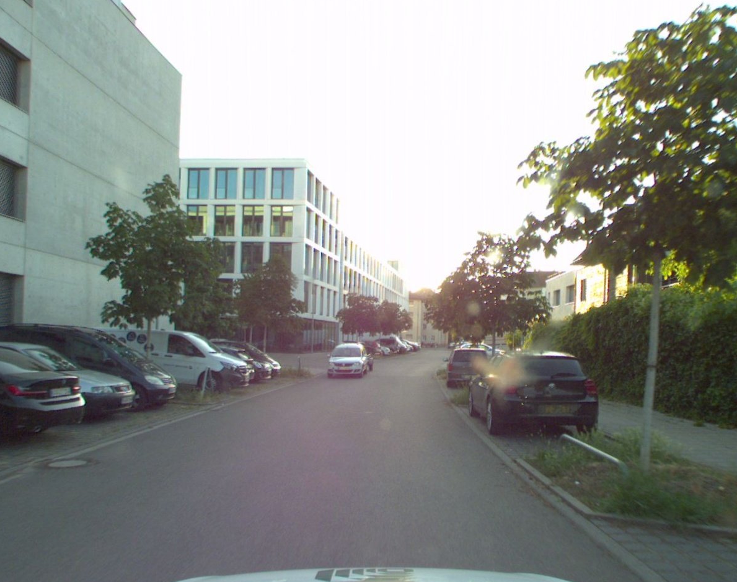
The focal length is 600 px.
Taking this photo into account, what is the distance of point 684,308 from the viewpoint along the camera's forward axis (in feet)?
43.1

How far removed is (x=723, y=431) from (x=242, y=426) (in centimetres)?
875

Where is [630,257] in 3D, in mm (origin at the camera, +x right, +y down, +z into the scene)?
(2665, -319, 6222)

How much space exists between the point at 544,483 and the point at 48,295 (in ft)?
63.7

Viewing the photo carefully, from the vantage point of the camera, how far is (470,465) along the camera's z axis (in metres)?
7.64

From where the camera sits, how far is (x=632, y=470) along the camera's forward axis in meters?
6.47

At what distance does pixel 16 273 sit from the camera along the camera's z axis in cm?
1895

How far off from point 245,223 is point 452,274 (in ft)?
138

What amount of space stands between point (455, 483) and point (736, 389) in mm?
7201

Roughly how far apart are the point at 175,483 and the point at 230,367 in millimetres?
11787

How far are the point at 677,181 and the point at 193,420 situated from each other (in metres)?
10.0

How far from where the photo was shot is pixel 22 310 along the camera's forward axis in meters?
19.3

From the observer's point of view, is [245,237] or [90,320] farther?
[245,237]

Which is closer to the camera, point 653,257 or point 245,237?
point 653,257

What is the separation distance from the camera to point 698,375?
1224 cm

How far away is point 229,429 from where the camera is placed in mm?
10950

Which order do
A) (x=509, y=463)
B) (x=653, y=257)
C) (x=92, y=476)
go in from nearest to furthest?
(x=653, y=257) < (x=92, y=476) < (x=509, y=463)

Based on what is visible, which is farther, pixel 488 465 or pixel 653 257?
pixel 488 465

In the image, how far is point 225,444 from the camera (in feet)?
30.4

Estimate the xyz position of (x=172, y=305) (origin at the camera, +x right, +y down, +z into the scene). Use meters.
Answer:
(-5.54, 0.44, 16.92)

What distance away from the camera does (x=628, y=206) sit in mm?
6330

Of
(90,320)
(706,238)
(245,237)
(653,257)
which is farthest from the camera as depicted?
(245,237)

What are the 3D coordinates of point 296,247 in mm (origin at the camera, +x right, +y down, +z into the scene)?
(-6634, -3825, 55713)
